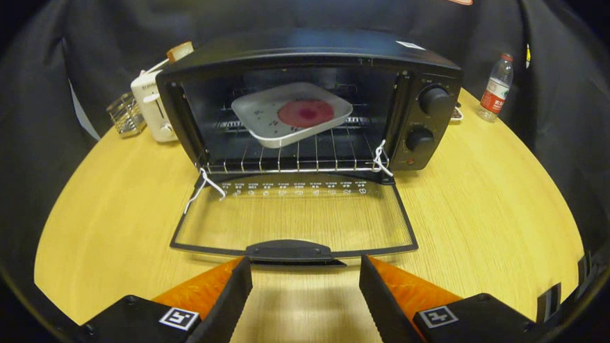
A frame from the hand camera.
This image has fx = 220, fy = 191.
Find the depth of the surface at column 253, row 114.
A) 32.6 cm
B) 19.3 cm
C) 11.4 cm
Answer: A) 32.6 cm
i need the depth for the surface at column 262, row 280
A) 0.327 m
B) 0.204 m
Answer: B) 0.204 m
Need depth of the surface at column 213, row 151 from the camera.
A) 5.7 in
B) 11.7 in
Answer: B) 11.7 in
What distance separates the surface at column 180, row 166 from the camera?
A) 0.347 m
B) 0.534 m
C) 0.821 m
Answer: A) 0.347 m
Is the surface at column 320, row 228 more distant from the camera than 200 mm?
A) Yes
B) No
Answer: A) Yes
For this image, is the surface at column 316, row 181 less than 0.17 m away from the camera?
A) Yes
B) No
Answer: B) No
